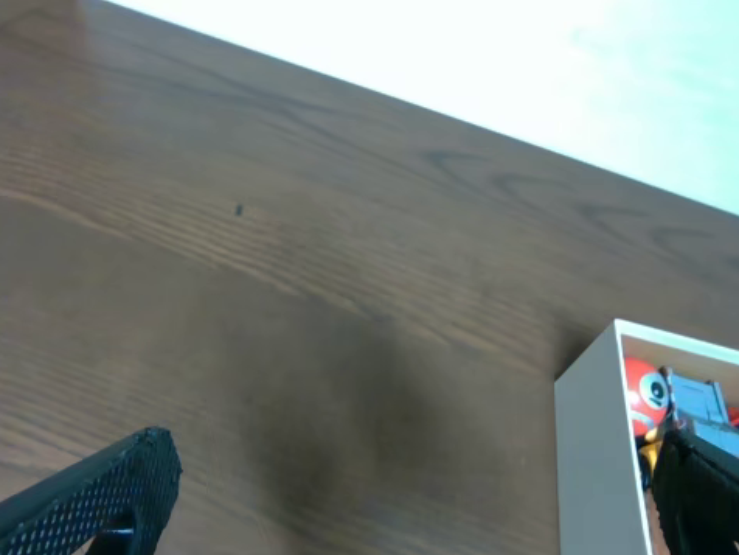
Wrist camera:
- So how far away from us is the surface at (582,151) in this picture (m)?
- 0.637 m
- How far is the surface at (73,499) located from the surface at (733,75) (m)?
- 0.676 m
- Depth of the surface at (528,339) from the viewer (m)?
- 0.456 m
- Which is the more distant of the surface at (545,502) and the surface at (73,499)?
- the surface at (545,502)
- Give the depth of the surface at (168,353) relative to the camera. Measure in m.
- 0.394 m
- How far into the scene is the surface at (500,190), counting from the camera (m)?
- 0.582 m
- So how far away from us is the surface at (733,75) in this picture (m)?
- 0.518 m
